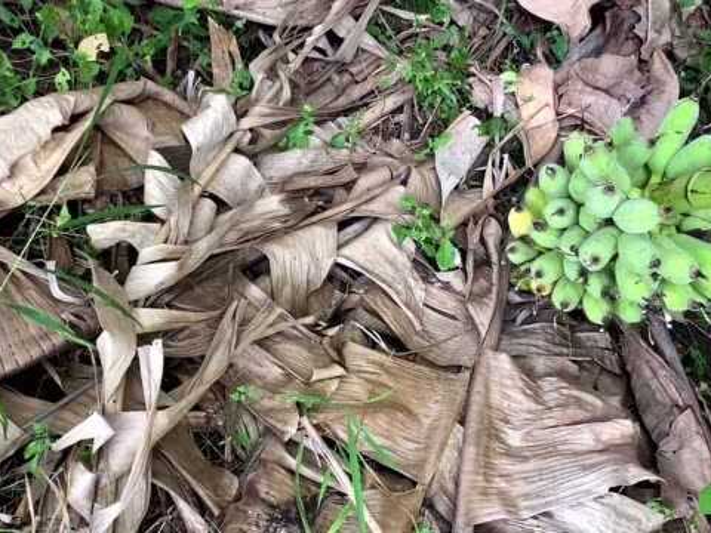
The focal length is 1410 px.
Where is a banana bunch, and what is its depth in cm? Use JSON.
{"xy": [625, 227], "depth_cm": 208.2}
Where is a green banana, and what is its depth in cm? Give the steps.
Pixel: (673, 135)
Edges: (651, 179), (692, 99)
Apparent size = sqrt((692 - 651)**2 + (179 - 99)**2) = 90 px
Actual size ~ 13.9 cm
Depth = focal length * actual size / apparent size = 1410 * 13.9 / 90 = 217.8 cm
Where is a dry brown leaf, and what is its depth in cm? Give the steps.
Pixel: (670, 419)
Edges: (631, 333), (699, 490)
Apparent size = sqrt((699 - 631)**2 + (490 - 333)**2) = 171 px
Actual size ~ 28.6 cm
Depth = focal length * actual size / apparent size = 1410 * 28.6 / 171 = 235.8 cm
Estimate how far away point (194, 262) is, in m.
2.209
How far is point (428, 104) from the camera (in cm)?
255.5
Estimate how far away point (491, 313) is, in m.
2.354
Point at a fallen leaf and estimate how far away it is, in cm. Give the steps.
Pixel: (536, 111)
Edges: (535, 65), (539, 160)
Apparent size = sqrt((539 - 535)**2 + (160 - 65)**2) = 95 px
Actual size ~ 17.0 cm
Depth = focal length * actual size / apparent size = 1410 * 17.0 / 95 = 252.3 cm
